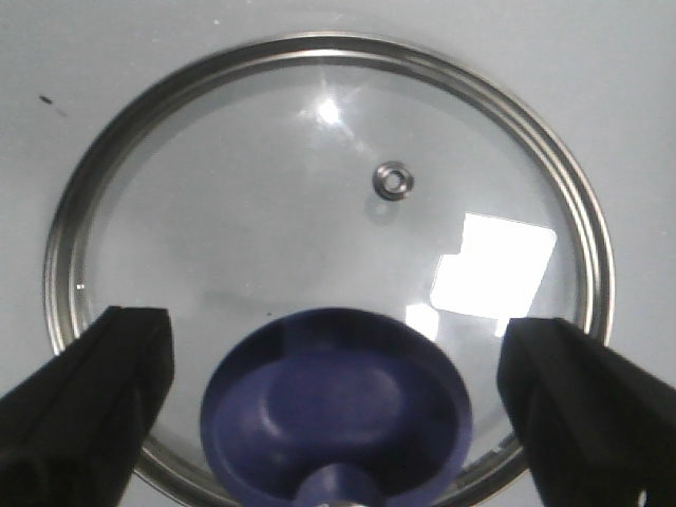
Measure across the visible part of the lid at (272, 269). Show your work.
Physical span ≈ 17.7 cm
Edges: (45, 269), (611, 269)
Apparent span = 611 - 45 = 566 px
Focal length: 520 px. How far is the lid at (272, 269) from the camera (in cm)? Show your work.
Distance from the camera = focal length · physical span / apparent span = 520 · 17.7 / 566 = 16.3 cm
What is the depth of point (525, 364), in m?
0.09
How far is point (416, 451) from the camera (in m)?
0.13
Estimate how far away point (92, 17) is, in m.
0.14
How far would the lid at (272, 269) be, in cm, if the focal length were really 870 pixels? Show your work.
Distance from the camera = focal length · physical span / apparent span = 870 · 17.7 / 566 = 27.2 cm
